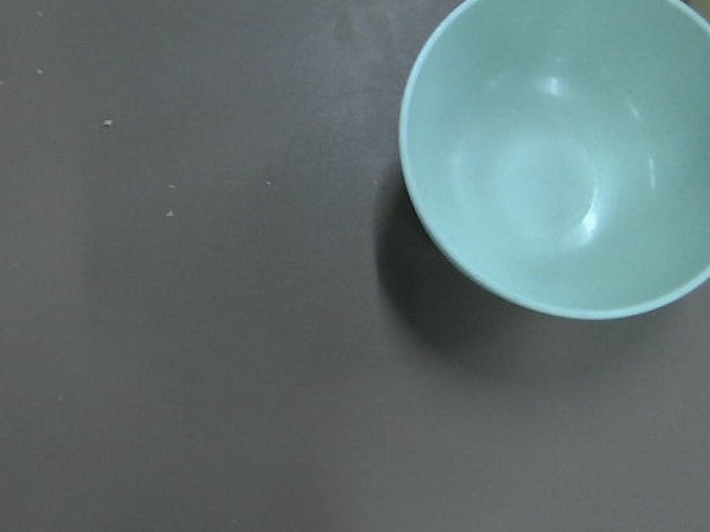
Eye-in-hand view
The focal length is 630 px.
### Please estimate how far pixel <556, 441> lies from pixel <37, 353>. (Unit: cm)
19.8 cm.

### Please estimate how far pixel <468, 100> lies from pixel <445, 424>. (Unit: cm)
12.3 cm.

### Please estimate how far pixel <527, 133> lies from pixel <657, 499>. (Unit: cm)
14.6 cm.

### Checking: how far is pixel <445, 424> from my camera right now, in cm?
23.6 cm.

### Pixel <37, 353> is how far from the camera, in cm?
23.5 cm.

